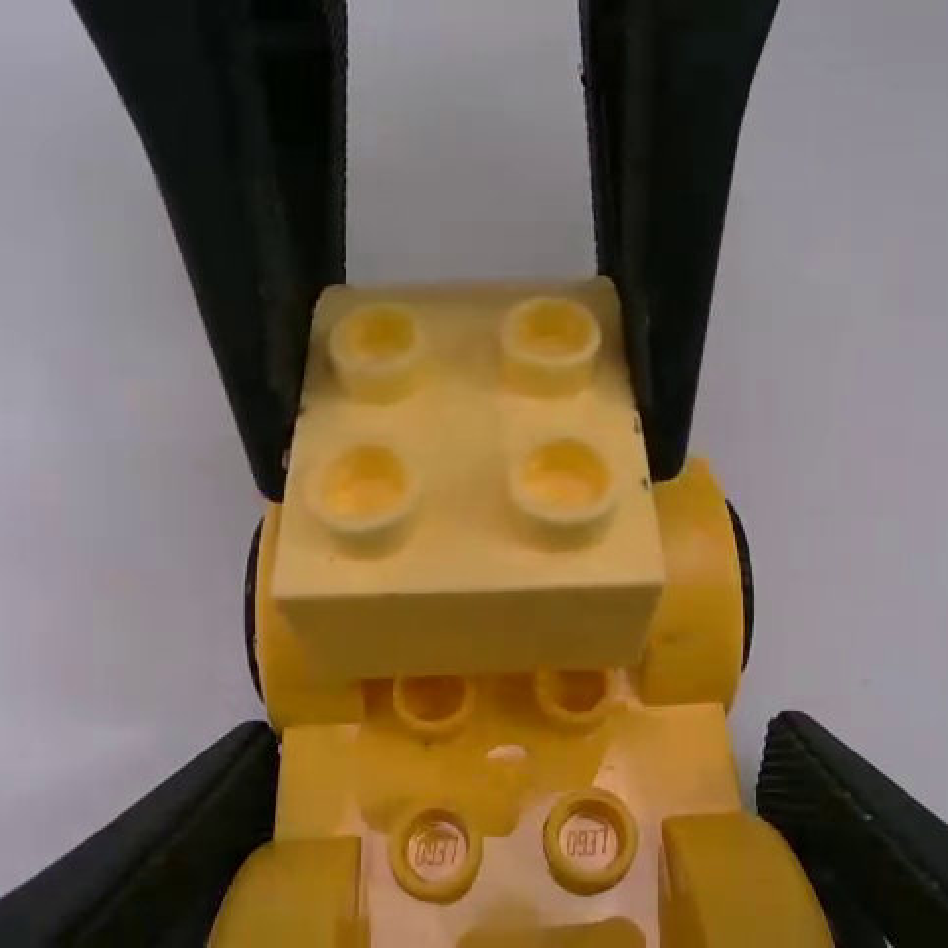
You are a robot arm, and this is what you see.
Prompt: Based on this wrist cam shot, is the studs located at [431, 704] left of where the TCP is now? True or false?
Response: true

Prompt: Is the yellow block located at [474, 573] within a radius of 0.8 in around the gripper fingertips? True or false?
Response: false

